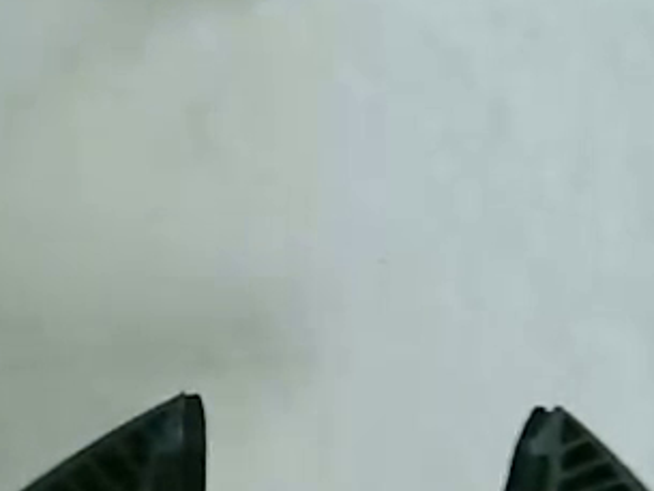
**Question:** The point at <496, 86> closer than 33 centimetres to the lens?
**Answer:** yes

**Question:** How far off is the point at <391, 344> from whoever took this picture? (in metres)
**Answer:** about 0.174 metres

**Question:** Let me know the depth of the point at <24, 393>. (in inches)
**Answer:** about 6.6 inches

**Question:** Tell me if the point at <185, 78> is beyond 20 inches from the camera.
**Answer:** no

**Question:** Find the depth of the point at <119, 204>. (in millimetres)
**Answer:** about 175 millimetres

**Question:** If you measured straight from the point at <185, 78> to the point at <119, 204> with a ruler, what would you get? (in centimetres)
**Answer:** about 2.6 centimetres

